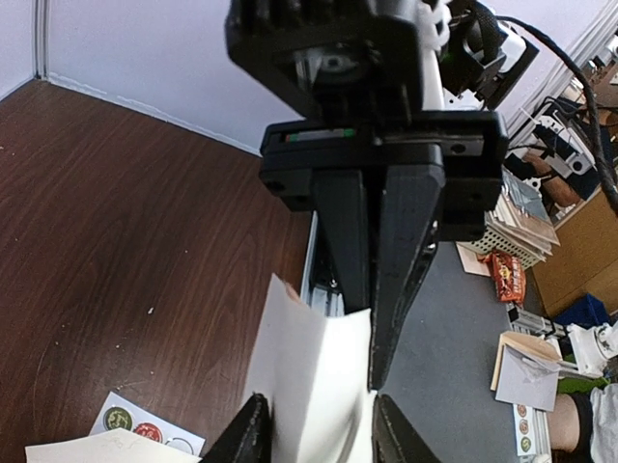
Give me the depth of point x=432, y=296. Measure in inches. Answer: It's about 22.5 in away.
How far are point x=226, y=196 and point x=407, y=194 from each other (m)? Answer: Close to 0.449 m.
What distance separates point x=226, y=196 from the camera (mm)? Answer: 513 mm or so.
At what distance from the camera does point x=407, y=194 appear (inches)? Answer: It's roughly 4.1 in from the lens.
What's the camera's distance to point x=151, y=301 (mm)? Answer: About 359 mm from the camera.
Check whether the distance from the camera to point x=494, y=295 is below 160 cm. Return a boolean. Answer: true
